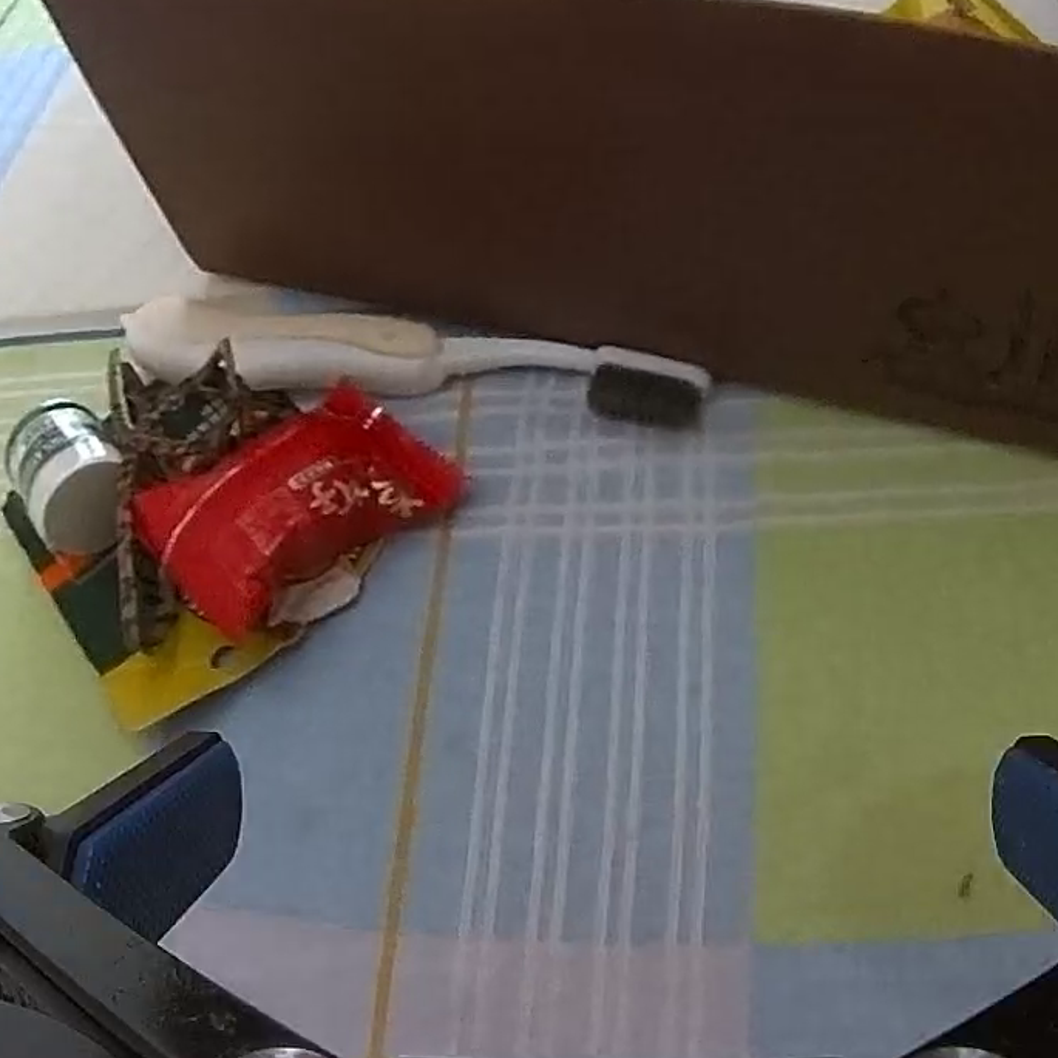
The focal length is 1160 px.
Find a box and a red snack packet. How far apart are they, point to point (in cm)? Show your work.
Box: pixel (754, 176), depth ≈ 22.6 cm
Red snack packet: pixel (325, 482), depth ≈ 27.0 cm
Offset across the image ≈ 11.5 cm
Depth offset = 27.0 - 22.6 = 4.4 cm
Straight-line distance = √(offset across the image² + depth offset²) = √(11.5² + 4.4²) = 12.3 cm
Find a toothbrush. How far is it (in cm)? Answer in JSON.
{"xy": [281, 351], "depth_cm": 31.3}
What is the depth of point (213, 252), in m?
0.33
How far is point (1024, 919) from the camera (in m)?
0.21
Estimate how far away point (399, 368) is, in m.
0.30
